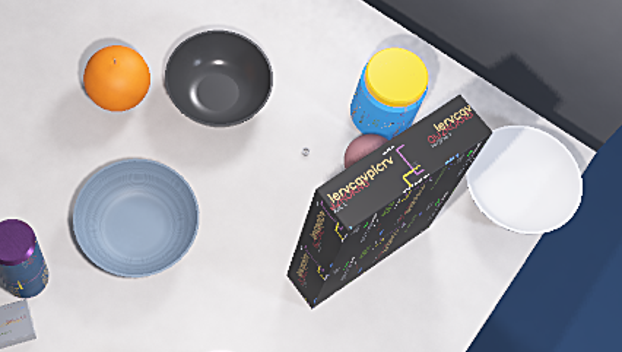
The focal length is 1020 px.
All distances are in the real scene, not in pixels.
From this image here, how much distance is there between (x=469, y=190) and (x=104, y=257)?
17.60 inches

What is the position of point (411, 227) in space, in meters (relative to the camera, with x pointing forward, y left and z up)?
(1.188, -0.114, -0.058)

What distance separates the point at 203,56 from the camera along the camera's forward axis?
131.9 cm

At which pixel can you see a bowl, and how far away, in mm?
(136, 218), 1235 mm

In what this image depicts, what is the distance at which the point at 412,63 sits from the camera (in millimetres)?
1245

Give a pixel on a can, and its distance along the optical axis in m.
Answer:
[18, 257], 1.065 m

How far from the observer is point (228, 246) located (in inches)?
48.84

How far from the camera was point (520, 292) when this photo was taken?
2.196 metres

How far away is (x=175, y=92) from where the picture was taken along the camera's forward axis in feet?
4.221

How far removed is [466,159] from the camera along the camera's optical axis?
105.8 centimetres

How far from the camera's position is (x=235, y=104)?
1.311 m

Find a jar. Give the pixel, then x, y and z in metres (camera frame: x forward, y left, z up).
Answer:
(389, 92), at (1.226, -0.093, 0.099)

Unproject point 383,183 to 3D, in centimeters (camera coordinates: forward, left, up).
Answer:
(99.0, -6.9, -0.7)

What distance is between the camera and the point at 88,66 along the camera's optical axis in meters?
1.242
